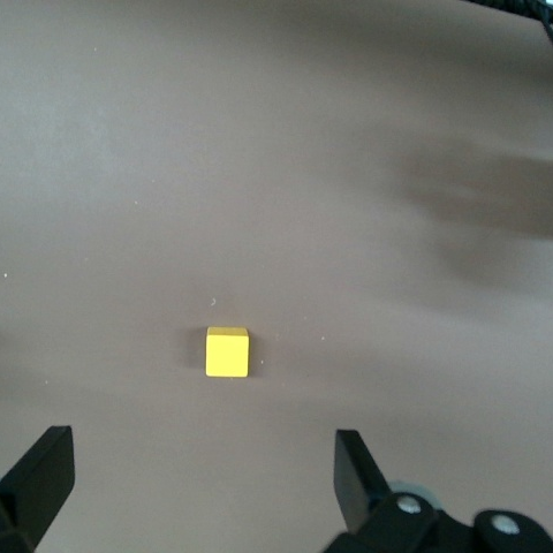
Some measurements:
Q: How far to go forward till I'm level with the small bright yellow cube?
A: ~35.7 cm
